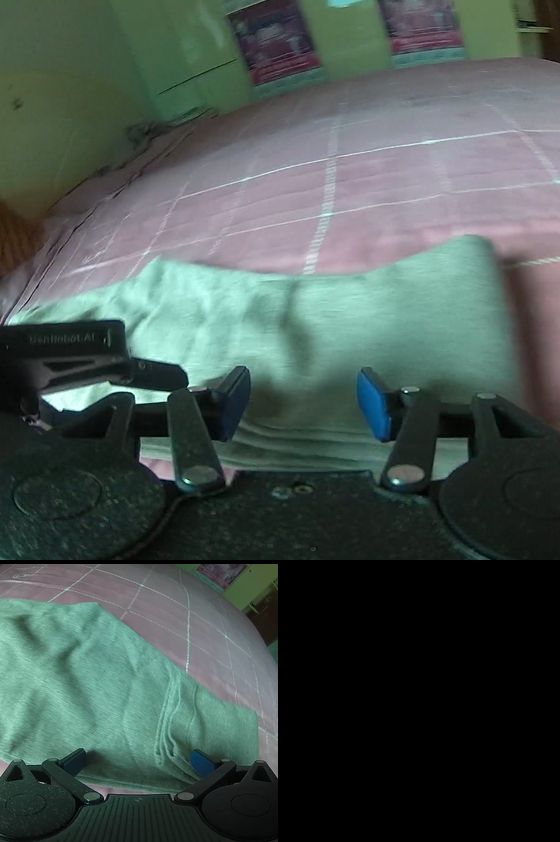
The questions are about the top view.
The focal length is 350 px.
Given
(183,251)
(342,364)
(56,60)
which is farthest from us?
(56,60)

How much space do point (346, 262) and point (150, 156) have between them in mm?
1153

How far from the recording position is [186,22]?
1570mm

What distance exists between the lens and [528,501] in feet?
0.130

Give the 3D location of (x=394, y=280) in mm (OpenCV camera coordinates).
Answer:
(90, 0, 268)

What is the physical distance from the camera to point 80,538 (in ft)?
0.118

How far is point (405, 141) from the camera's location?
54.2cm

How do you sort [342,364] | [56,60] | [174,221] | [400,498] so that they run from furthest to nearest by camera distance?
1. [56,60]
2. [174,221]
3. [342,364]
4. [400,498]

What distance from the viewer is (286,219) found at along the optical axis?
462 mm

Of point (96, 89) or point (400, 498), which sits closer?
point (400, 498)

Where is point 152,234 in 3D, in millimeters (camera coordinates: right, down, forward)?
(-232, -83, 611)

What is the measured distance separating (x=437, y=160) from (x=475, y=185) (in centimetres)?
10.0

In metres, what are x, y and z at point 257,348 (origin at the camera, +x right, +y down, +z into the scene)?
(-0.018, 0.055, 0.282)

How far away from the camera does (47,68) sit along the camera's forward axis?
1124 mm

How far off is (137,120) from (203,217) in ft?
5.085

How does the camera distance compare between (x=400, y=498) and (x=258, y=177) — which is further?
(x=258, y=177)

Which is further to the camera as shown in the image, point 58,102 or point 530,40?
point 530,40

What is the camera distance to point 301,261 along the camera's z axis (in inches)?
14.92

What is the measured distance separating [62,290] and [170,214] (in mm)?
278

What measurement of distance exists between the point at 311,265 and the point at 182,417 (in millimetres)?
295

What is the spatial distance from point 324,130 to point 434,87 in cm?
38.3

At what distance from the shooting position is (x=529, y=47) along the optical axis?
1.435 meters

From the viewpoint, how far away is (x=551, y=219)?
288 mm
